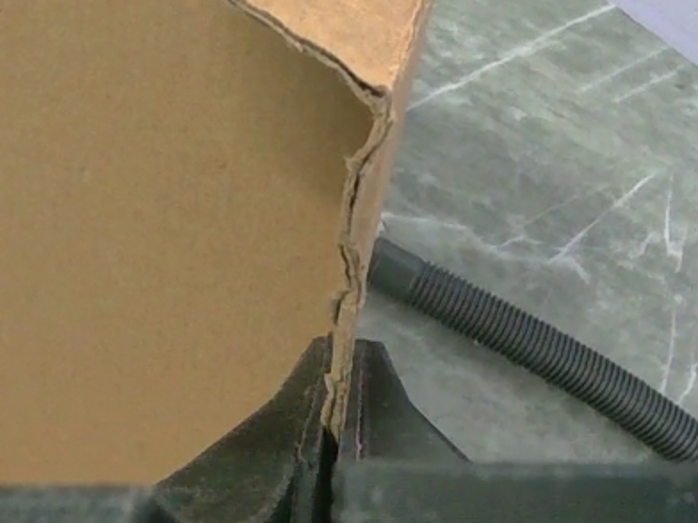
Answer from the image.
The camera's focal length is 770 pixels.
Depth check: is point (159, 4) in front of point (32, 395) from the camera's point of view? yes
Can you measure point (451, 248) to point (100, 194) (cm)? A rough figure will do. Digits only. 26
depth from camera for point (608, 162)
Measure in cm. A rough figure will do. Digits only. 45
